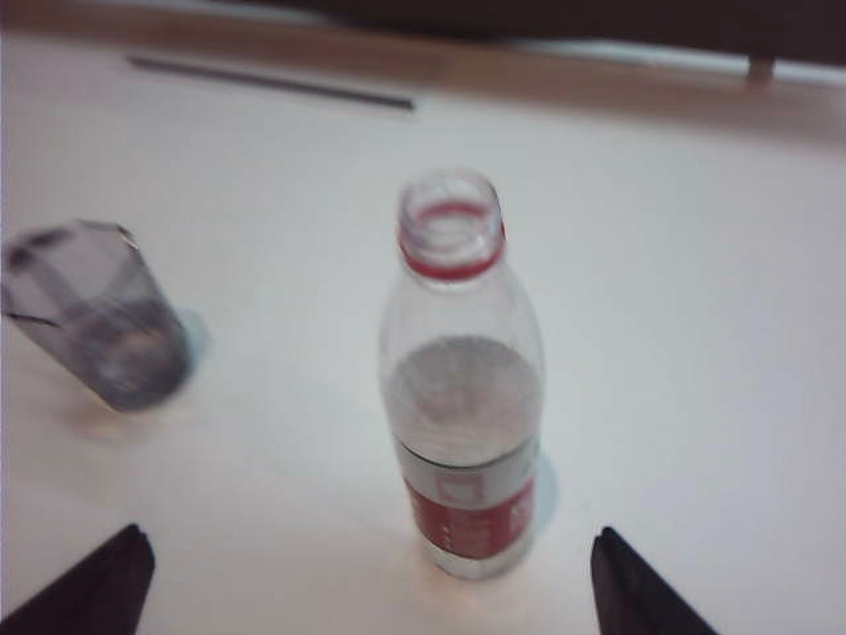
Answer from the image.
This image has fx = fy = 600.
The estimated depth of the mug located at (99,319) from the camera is 34.6 cm.
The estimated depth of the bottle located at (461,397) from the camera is 20.4 cm.
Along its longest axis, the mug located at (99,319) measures 12.9 cm.
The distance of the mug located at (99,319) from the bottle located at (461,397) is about 24.7 cm.
